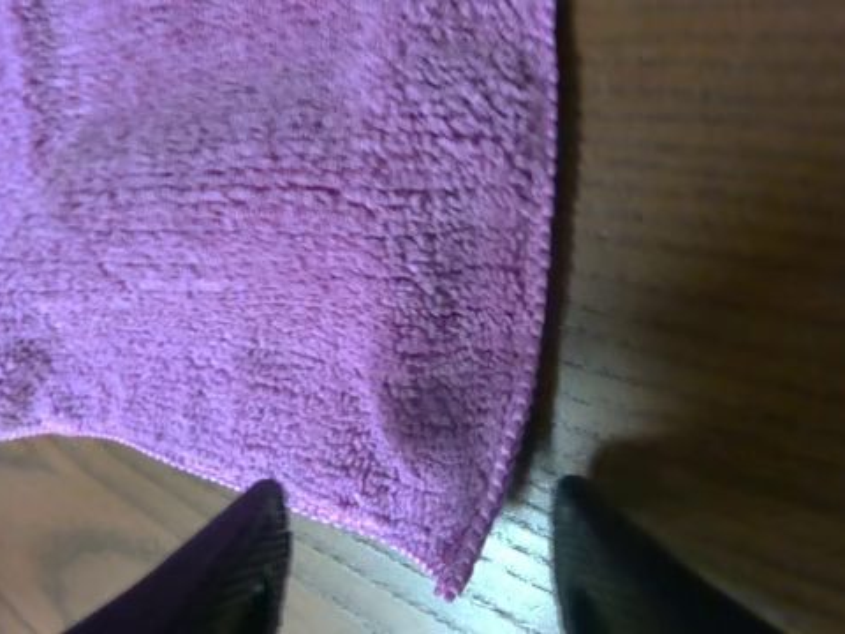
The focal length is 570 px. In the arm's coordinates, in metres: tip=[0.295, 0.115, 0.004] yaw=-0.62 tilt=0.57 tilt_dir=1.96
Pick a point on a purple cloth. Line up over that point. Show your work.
Purple cloth: pixel (203, 208)
Spot straight below the gripper: (445, 493)
Error right in the image ~ -0.052 m
Error up in the image ~ 0.052 m
Image right, in the arm's axes = (cos(yaw), sin(yaw)) = (cos(-0.62), sin(-0.62)) = (0.814, -0.581)
Image up, in the arm's axes = (-sin(yaw), cos(yaw)) = (0.581, 0.814)
Move = error right * image right + error up * image up = -0.052 * (0.814, -0.581) + 0.052 * (0.581, 0.814) = (-0.012, 0.073) m
New position = tip + move = (0.295, 0.115) + (-0.012, 0.073) = (0.283, 0.188) m
Length of the move = sqrt((-0.012)**2 + 0.073**2) = 0.074 m
Lined up to begin with (within 0.02 m)? 0.074 >= 0.02, so no
